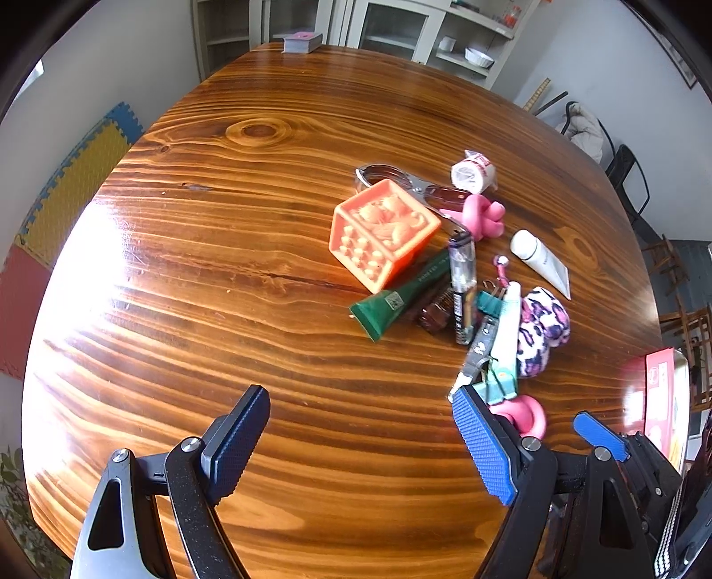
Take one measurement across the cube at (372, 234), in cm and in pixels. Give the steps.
Real size ≈ 7.2 cm
Edges: (344, 266), (410, 193)
Size in pixels = √((410 − 344)² + (266 − 193)²) = 98 px
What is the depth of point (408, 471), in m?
0.17
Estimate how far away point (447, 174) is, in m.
0.27
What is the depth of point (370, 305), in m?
0.18
